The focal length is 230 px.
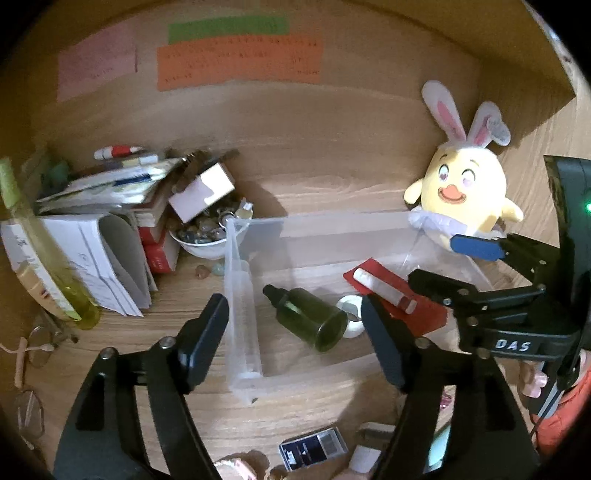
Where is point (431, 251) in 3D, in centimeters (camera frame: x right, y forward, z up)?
(18.7, 26.9, -1.8)

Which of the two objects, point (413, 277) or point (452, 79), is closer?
point (413, 277)

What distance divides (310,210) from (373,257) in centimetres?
12.6

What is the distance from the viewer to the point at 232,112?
0.808 ft

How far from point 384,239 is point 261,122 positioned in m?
0.22

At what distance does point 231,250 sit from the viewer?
0.19m

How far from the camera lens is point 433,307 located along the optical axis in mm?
205

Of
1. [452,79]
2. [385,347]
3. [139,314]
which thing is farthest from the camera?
[452,79]

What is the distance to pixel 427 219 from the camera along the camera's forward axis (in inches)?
11.07

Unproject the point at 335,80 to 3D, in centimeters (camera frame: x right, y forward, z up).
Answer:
(5.4, 24.4, 20.9)

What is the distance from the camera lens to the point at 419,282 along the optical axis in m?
0.14

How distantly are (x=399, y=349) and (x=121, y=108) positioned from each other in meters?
0.36

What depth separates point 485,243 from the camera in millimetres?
150

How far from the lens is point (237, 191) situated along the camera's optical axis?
315 millimetres

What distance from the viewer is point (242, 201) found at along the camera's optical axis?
0.946 feet

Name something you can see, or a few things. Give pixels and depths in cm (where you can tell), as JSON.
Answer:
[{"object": "wood-grain tabletop", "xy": [314, 410], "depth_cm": 15.3}, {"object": "dark green glass bottle", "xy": [307, 318]}]

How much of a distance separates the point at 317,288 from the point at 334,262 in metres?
0.05

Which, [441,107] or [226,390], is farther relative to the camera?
[441,107]
